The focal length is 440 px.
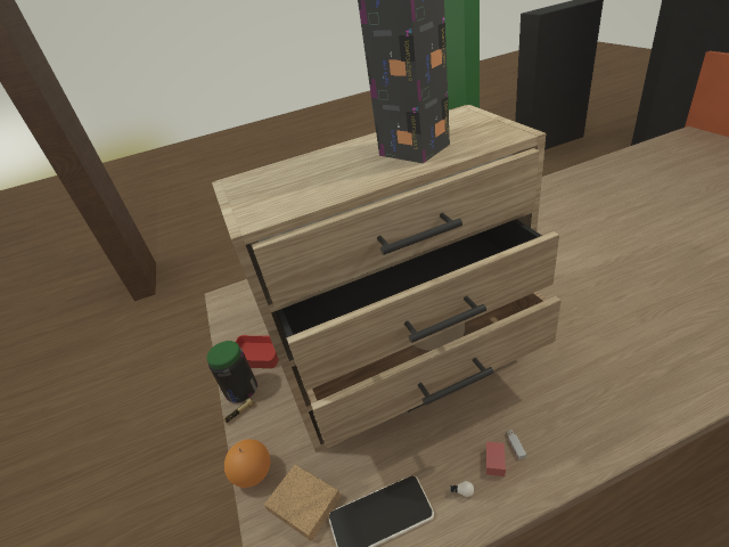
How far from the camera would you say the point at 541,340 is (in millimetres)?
726

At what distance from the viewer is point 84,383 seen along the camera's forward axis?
200.5cm

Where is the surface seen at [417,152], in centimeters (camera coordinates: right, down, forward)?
(7.2, -16.4, 59.9)

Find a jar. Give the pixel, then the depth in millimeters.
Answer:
[231, 372], 847 millimeters

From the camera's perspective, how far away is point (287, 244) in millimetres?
538

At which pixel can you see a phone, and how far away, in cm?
(382, 514), 67.8 cm

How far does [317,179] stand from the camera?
616 millimetres

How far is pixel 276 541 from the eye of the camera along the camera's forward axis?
0.678m

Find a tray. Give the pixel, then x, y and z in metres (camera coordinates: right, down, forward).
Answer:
[257,351], at (-0.243, 0.178, 1.009)

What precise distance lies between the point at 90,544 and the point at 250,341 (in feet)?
3.313

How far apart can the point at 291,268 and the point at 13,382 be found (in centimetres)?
224.7

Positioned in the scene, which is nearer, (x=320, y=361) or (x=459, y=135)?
(x=320, y=361)

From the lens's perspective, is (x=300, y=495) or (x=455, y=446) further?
(x=455, y=446)

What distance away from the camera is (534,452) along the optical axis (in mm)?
726

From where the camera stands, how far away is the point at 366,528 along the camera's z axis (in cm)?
66.6

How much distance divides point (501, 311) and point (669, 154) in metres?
1.081

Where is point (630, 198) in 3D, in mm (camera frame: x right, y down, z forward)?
(768, -215, 1278)

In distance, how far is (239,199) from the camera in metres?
0.602

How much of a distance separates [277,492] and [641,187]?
1292mm

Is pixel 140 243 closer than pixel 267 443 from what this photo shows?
No

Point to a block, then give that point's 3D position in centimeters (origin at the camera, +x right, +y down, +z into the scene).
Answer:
(496, 459), at (21.0, 29.7, 70.5)
